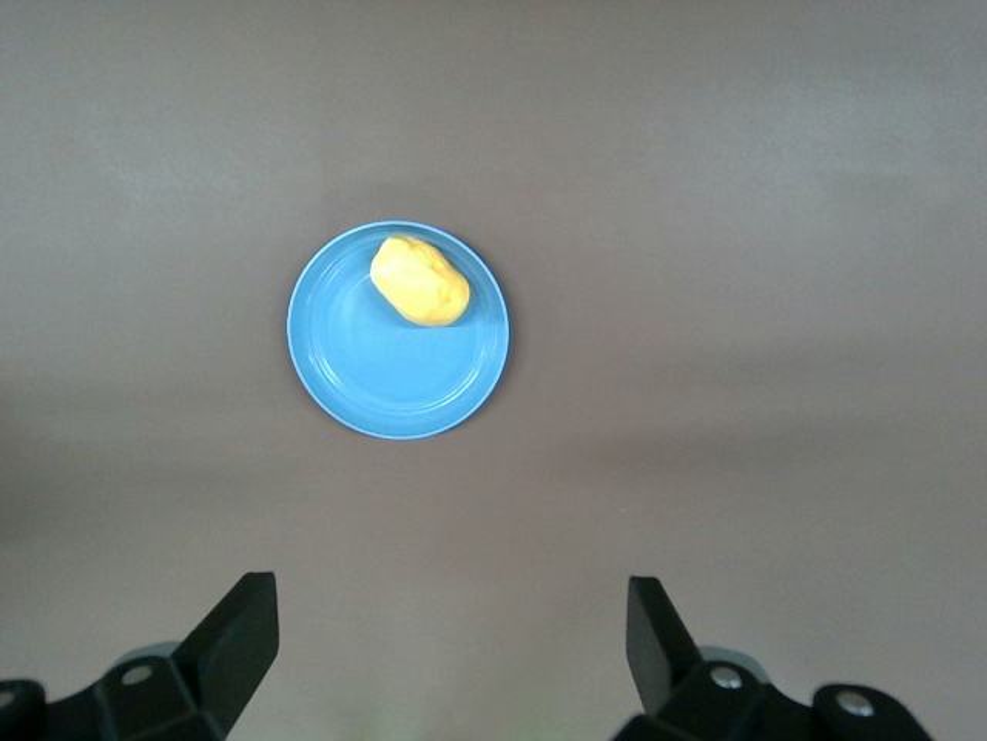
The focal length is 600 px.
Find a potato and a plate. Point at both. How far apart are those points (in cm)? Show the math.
Potato: at (420, 281), depth ≈ 49.9 cm
Plate: at (394, 371), depth ≈ 56.3 cm
Gap in the image plane ≈ 8.1 cm
Depth gap = 56.3 - 49.9 = 6.4 cm
Distance = √(gap in the image plane² + depth gap²) = √(8.1² + 6.4²) = 10.3 cm
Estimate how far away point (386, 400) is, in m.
0.568
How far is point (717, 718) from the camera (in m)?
0.094
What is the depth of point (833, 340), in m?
0.573
